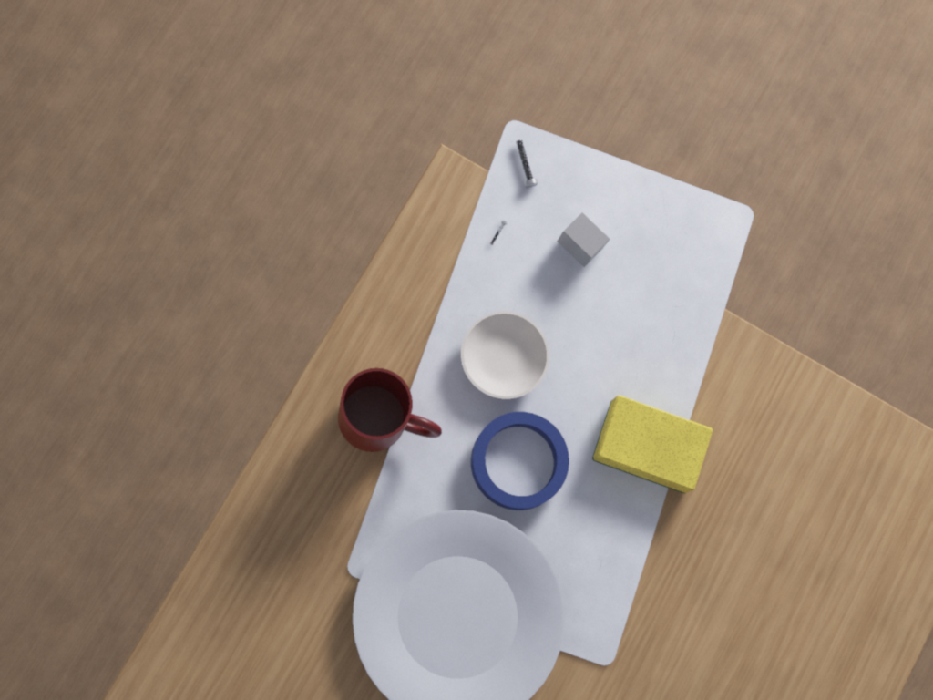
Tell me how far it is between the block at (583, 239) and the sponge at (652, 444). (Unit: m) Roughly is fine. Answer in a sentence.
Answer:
I get 0.2m.
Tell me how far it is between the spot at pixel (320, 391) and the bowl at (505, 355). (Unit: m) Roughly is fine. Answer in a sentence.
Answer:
I get 0.2m.
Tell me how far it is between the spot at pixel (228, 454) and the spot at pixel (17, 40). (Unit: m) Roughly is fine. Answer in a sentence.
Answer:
I get 0.8m.
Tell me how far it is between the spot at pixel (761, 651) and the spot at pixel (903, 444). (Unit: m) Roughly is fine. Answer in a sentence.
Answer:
I get 0.3m.
